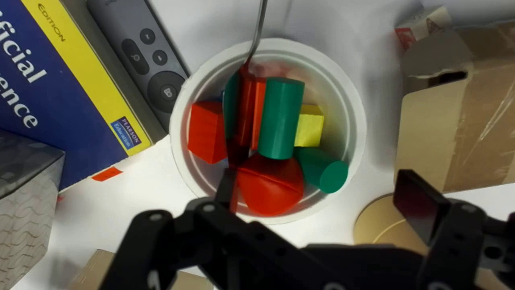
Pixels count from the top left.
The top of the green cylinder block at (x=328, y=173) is 6.8 cm above the work surface.
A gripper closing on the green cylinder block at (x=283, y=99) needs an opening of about 2.8 cm.
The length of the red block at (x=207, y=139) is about 4.8 cm.
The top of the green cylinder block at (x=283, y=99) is 6.5 cm above the work surface.
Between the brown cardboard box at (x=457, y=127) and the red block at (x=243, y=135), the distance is 17.0 cm.
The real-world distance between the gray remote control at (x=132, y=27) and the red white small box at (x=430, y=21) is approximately 24.5 cm.
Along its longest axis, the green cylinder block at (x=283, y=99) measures 6.3 cm.
